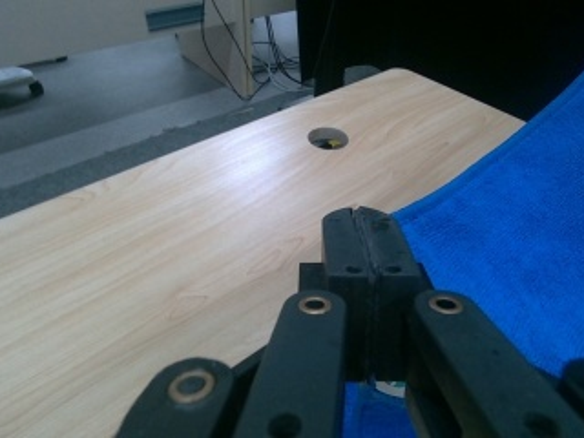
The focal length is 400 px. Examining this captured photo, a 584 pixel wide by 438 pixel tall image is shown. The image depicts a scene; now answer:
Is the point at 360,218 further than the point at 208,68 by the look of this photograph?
No

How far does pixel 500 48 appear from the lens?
3.659 ft

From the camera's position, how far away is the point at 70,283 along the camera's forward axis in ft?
1.03

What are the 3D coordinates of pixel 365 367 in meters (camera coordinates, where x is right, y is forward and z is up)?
(0.015, 0.082, -0.031)

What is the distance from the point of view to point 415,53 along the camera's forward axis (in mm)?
1427

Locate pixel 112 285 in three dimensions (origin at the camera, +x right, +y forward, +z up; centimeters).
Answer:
(-14.0, 31.5, -5.2)

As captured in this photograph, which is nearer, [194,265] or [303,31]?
[194,265]

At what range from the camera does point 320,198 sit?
397 mm

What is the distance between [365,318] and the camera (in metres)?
0.08

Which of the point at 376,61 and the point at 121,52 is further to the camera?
the point at 121,52

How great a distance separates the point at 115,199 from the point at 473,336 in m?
0.38

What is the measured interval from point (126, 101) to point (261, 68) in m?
0.65

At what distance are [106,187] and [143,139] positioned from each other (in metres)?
1.16

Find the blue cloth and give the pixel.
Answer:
[555,219]

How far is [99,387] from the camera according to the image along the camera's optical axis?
0.26m

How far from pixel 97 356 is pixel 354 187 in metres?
0.27

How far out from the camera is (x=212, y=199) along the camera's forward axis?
390 mm

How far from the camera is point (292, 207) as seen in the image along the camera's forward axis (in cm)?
38.5
